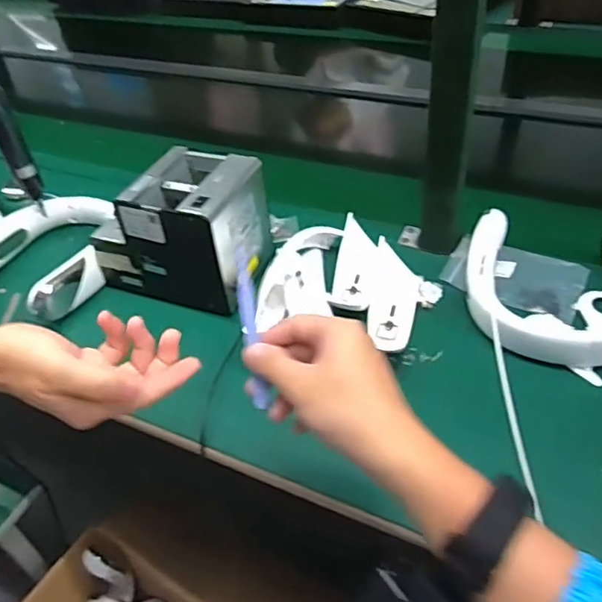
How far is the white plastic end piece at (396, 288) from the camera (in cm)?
64.0
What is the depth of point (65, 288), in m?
0.659
